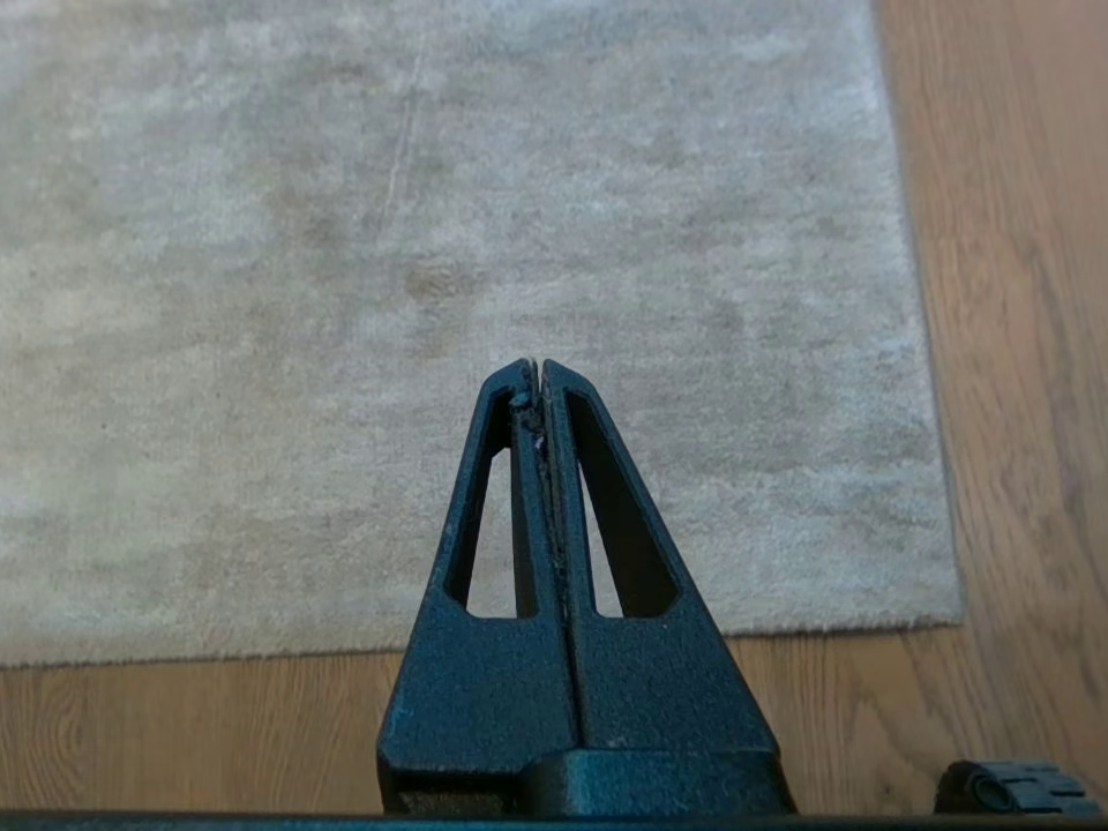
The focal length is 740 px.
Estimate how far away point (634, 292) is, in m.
0.680
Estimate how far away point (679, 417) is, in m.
0.654
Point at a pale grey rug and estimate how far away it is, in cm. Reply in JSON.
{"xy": [161, 240], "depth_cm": 72.8}
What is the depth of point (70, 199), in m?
0.744
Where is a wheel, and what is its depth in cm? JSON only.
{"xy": [1017, 777], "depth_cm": 49.9}
